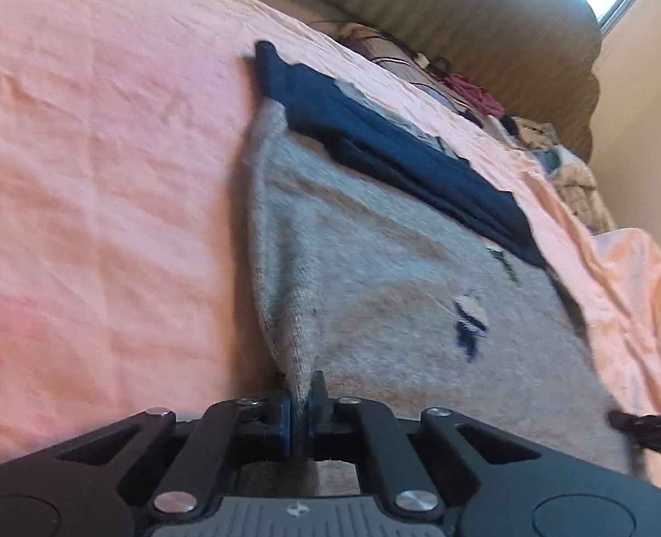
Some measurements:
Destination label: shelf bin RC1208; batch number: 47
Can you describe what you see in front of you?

A grey garment with a dark blue band lies on pink bedding, and my gripper is at its near edge. More clothes or fabrics are piled farther back, near a large brownish padded-looking surface and a pale wall.

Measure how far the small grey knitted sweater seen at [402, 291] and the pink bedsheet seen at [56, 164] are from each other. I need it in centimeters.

20

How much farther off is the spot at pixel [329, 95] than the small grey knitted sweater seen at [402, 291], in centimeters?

13

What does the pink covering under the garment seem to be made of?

Woven fabric

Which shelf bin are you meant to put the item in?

The item should go in shelf bin RC1208.

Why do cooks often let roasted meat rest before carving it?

Resting helps the meat hold on to more of its juices when it is cut.

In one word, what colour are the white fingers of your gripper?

Black

